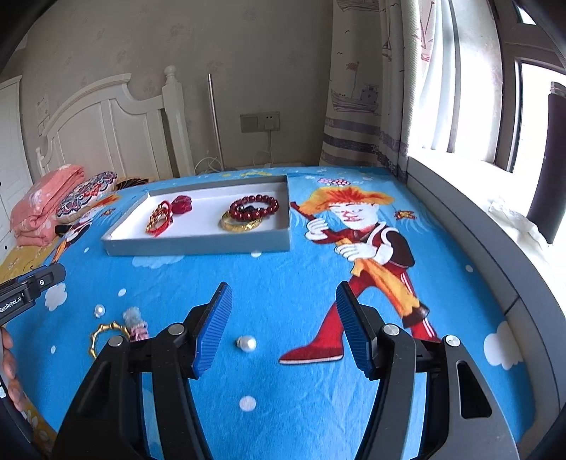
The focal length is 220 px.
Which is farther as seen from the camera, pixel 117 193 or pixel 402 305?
pixel 117 193

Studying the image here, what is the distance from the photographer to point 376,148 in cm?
61.1

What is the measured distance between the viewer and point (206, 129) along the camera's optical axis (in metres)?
0.90

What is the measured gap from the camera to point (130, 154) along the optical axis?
0.90 metres

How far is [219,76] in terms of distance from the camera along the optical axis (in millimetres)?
751

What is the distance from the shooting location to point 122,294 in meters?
0.21

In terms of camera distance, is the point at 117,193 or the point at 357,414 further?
the point at 117,193

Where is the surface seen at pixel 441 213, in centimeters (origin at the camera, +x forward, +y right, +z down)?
(29.3, 26.0, -3.5)

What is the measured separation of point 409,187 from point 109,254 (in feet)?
1.88

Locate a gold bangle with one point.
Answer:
(241,226)

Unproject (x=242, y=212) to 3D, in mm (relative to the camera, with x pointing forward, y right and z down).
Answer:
(305, -60, -31)

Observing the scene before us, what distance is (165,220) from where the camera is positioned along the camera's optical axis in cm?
32.7

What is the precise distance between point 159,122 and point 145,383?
3.505 ft

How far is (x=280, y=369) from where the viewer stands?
148mm

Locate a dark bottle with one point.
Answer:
[552, 163]

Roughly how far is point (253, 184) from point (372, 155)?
1.431 ft

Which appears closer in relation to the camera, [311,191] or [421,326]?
[421,326]

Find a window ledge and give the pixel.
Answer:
(495, 226)

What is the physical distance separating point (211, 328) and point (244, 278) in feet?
0.49

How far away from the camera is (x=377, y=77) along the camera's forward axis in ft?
1.58

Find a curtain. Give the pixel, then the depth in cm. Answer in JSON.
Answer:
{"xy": [371, 88], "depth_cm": 50.9}
